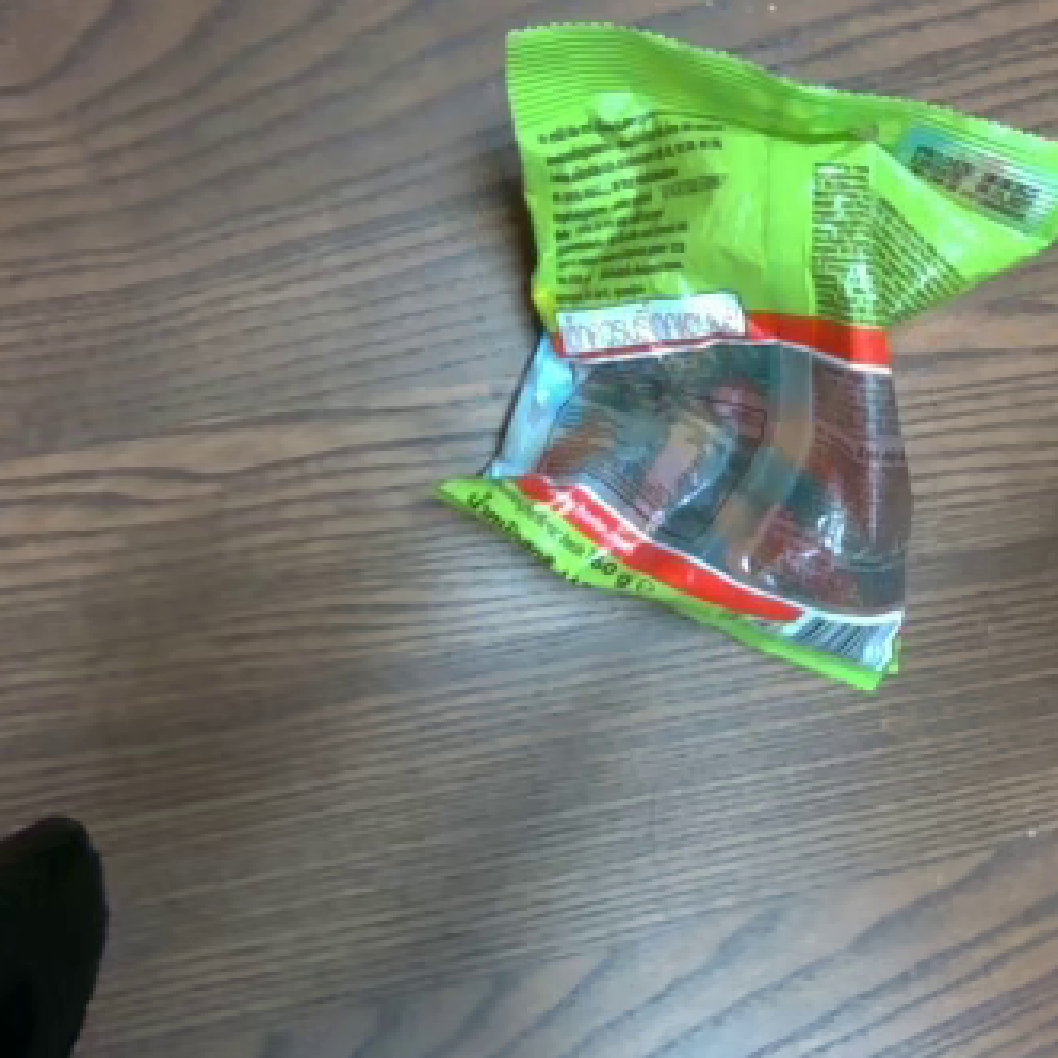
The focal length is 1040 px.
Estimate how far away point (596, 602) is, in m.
0.294
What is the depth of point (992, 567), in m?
0.317
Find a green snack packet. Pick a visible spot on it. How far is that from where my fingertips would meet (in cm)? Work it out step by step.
Where the fingertips would meet: at (624, 883), depth: about 9.5 cm
Green snack packet: at (768, 209), depth: about 24.8 cm
Ahead = object depth - fingertip depth = 24.8 - 9.5 = 15.3 cm
Right of the fingertips: about 3.3 cm
Down from the fingertips: about -10.7 cm
Straight-line distance = sqrt(ahead^2 + right^2 + down^2) = sqrt(15.3^2 + 3.3^2 + (-10.7)^2) = 19.0 cm
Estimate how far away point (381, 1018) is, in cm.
28.1
